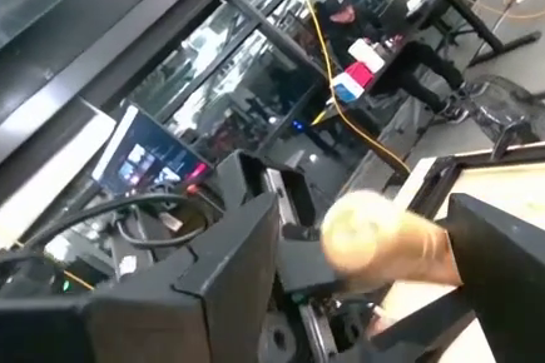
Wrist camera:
the wooden handle observed depth: 8 centimeters
